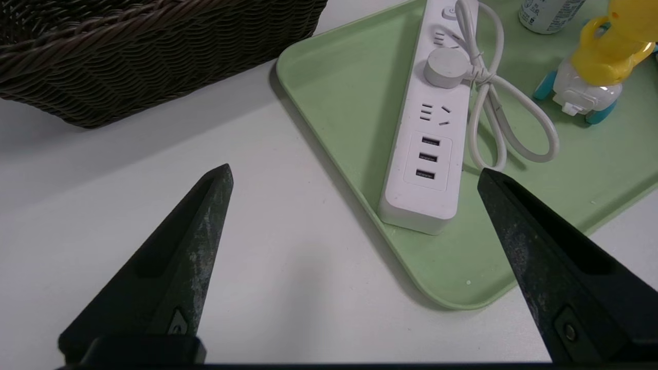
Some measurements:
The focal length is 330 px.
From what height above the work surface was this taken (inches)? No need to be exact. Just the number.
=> 9
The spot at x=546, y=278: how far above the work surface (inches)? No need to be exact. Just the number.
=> 6
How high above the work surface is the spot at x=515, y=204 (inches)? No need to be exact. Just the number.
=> 5
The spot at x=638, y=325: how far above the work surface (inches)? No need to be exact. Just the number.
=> 6
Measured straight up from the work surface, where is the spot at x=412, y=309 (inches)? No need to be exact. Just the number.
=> 0
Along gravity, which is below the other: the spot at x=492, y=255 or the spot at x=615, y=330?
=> spot at x=492, y=255
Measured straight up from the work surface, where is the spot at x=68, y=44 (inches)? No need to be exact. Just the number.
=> 4
